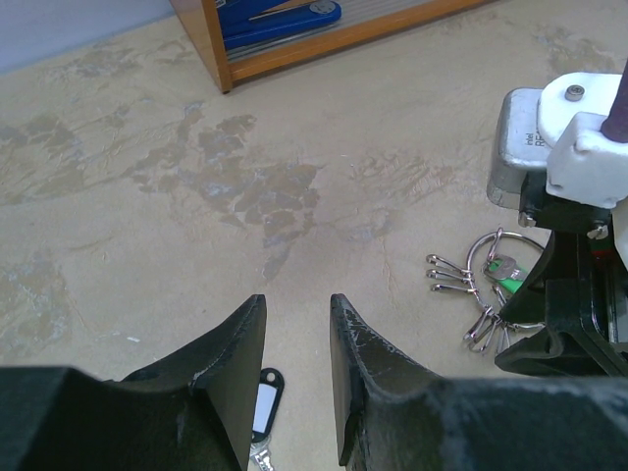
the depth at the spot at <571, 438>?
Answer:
31 mm from the camera.
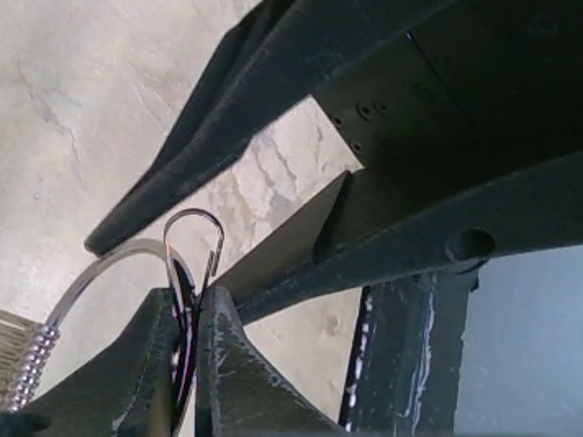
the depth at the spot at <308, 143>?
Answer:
406 mm from the camera.
